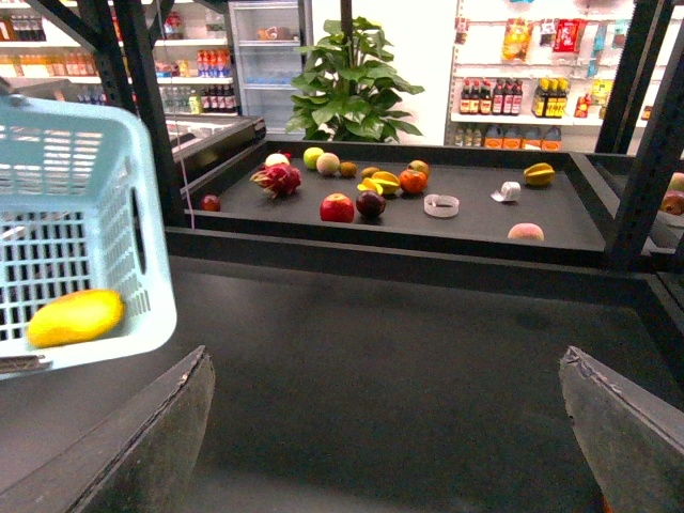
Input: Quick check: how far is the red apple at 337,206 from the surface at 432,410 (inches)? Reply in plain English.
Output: The surface at 432,410 lies at a distance from the red apple at 337,206 of about 25.8 in.
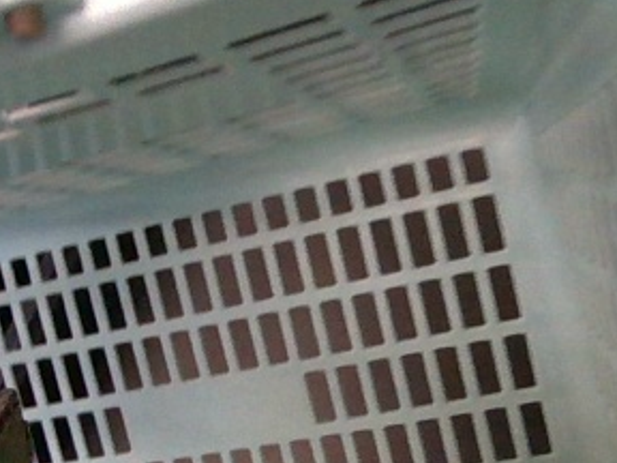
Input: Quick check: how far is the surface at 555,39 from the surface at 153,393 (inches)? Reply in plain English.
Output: The surface at 153,393 lies at a distance from the surface at 555,39 of about 9.1 in.
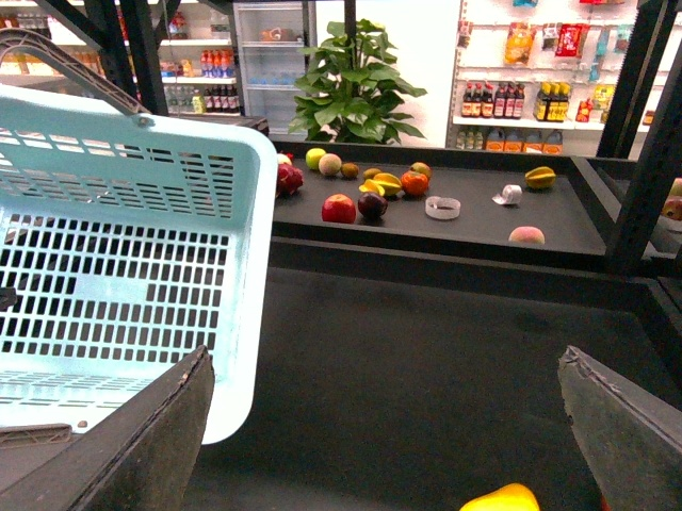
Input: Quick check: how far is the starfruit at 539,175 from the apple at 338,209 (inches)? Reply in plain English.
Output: The apple at 338,209 lies at a distance from the starfruit at 539,175 of about 28.0 in.
